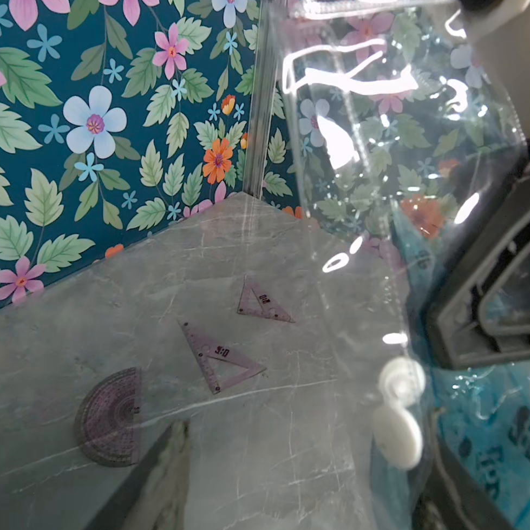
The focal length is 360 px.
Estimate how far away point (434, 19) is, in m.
0.101
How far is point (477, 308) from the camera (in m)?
0.094
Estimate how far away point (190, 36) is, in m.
0.557
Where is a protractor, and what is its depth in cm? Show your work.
Pixel: (111, 421)
Edge pixels: (102, 465), (109, 375)
Apparent size = √((109 - 102)² + (465 - 375)²) = 90 px
Physical size ≈ 8.6 cm
Distance = focal length × physical size / apparent size = 360 × 8.6 / 90 = 34.4 cm
